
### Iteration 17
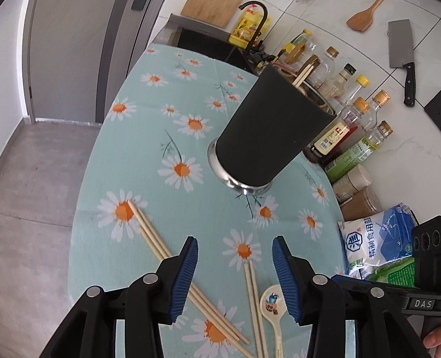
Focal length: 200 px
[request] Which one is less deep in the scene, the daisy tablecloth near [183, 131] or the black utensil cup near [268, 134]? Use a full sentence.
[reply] In this photo, of the daisy tablecloth near [183, 131] and the black utensil cup near [268, 134], the one closer to the camera is the black utensil cup.

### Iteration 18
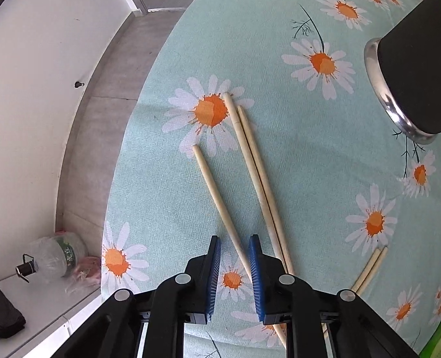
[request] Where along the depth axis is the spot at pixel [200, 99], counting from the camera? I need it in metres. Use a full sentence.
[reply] Seen from the camera, the spot at pixel [200, 99] lies at a depth of 0.130 m.

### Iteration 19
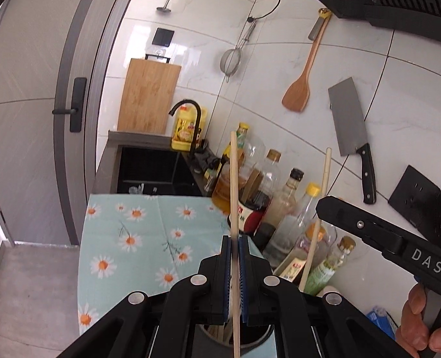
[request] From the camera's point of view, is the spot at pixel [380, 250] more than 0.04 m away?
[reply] Yes.
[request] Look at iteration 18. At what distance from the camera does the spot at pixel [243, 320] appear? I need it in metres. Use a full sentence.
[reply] The distance from the camera to the spot at pixel [243, 320] is 0.122 m.

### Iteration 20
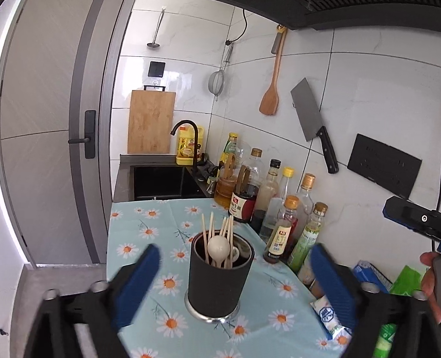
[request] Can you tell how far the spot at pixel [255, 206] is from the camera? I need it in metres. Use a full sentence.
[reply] The distance between the lens and the spot at pixel [255, 206] is 0.641 m.
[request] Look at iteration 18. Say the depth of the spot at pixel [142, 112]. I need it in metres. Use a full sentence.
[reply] From the lens, the spot at pixel [142, 112] is about 0.132 m away.
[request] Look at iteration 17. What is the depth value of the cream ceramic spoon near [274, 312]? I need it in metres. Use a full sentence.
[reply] The distance from the camera to the cream ceramic spoon near [274, 312] comes out to 0.193 m.
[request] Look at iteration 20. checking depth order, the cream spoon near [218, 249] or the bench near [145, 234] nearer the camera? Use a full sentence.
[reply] Comparing the cream spoon near [218, 249] with the bench near [145, 234], the nearer to the camera is the cream spoon.
